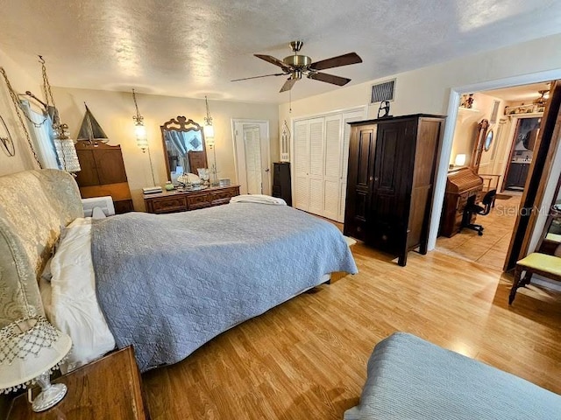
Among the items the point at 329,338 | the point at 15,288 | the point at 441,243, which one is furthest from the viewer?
the point at 441,243

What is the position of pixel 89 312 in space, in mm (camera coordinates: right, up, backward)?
(-1000, -540, -1205)

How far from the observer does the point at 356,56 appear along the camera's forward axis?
1.72 metres

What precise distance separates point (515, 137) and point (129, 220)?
7.96 metres

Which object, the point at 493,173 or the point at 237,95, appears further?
the point at 493,173

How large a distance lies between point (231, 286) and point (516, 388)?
1.50m

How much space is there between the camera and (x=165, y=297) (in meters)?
1.43

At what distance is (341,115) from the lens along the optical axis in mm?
3947

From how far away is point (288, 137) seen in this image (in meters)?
5.07

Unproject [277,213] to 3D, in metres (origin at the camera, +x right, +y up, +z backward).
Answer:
(-0.03, -0.03, -2.56)

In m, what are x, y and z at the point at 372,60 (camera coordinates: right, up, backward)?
(1.02, 1.66, -2.55)

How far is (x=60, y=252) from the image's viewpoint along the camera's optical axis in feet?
4.65

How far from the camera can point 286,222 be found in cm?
228

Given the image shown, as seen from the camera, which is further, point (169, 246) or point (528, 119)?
point (528, 119)

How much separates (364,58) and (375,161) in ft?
3.79

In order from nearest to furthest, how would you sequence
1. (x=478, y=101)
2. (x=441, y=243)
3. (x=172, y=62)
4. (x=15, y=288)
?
(x=15, y=288), (x=172, y=62), (x=441, y=243), (x=478, y=101)

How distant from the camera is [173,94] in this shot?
3771 mm

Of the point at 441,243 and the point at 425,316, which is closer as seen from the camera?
the point at 425,316

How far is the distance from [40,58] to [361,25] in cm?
295

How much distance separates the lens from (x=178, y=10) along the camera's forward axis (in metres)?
1.52

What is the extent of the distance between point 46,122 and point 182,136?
5.66ft

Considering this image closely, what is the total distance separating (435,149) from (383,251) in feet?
4.71

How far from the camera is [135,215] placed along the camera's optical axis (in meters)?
2.18
